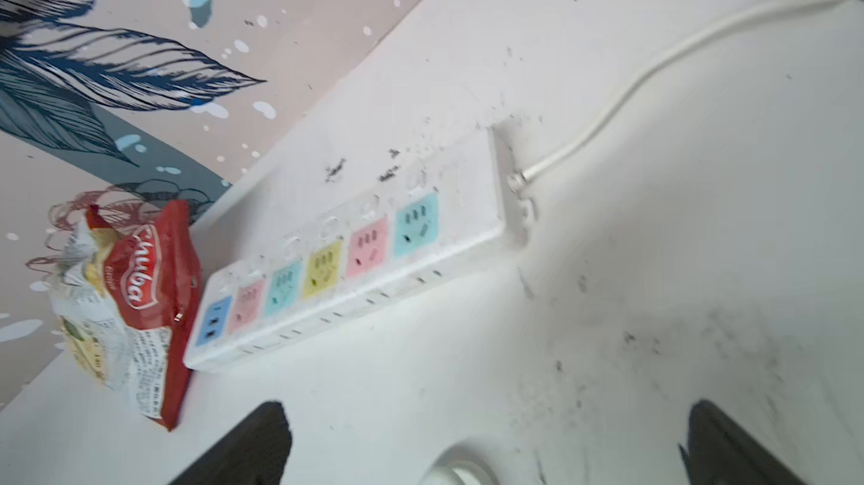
would 70 mm of forward travel leave the gripper short of the long white power strip @ x=349, y=266
Reply YES or NO. Answer: YES.
Lateral offset, tool tip to the long white power strip @ x=349, y=266 (mm)? Answer: Left: 89 mm.
